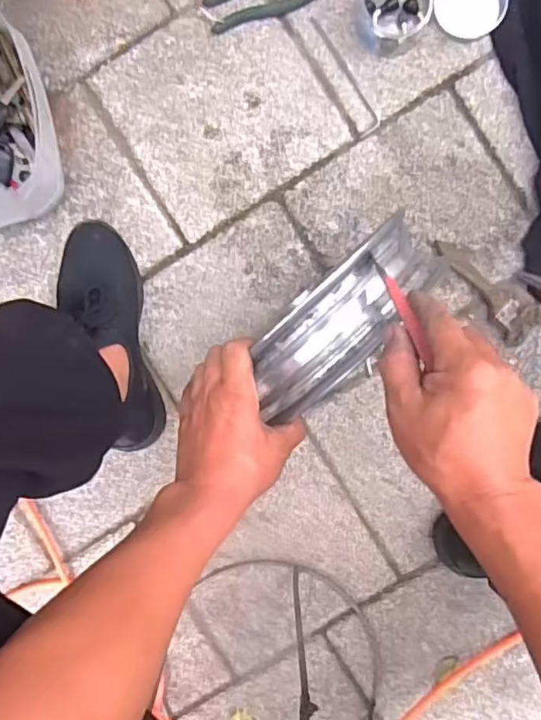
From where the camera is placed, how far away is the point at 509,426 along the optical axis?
0.398 metres

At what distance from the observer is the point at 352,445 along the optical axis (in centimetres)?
77.2

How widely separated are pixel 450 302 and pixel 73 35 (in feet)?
1.897

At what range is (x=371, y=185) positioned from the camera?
74.3 cm

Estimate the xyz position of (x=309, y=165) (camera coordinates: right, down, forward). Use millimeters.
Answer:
(48, -241, 736)

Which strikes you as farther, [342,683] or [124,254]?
[342,683]

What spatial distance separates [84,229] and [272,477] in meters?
0.409

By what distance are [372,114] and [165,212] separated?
11.16 inches

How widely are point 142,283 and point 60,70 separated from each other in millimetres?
284

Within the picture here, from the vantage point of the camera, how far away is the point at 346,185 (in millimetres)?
739

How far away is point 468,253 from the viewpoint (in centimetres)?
75.1

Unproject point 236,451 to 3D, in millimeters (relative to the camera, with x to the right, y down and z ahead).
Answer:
(-26, 72, 473)

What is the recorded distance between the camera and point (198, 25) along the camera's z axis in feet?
2.364

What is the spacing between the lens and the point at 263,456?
19.27 inches

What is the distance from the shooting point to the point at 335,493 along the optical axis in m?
0.778

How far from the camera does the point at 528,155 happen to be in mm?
727

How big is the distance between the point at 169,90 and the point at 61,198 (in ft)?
0.627

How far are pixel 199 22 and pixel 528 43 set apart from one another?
395mm

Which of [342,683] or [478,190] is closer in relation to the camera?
[478,190]

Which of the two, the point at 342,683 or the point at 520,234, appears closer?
the point at 520,234

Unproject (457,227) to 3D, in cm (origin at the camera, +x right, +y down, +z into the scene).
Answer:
(23.3, -16.6, 74.8)
